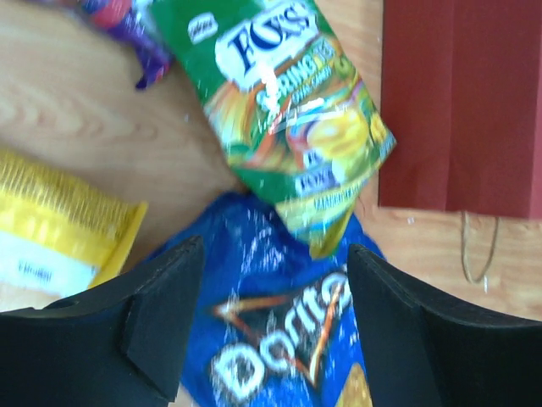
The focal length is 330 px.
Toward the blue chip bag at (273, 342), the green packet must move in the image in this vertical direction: down.
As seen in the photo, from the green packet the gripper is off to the left.
